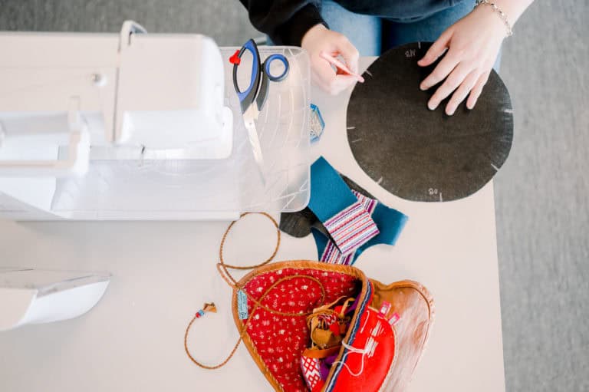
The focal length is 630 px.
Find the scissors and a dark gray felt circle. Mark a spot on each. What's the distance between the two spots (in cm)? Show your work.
Scissors: pixel (257, 93), depth ≈ 97.0 cm
Dark gray felt circle: pixel (424, 132), depth ≈ 123.2 cm
Gap in the image plane ≈ 31.2 cm
Depth gap = 123.2 - 97.0 = 26.2 cm
Distance = √(gap in the image plane² + depth gap²) = √(31.2² + 26.2²) = 40.7 cm
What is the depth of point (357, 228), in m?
1.195
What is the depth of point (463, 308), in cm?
119.2
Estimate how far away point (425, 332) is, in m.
1.154
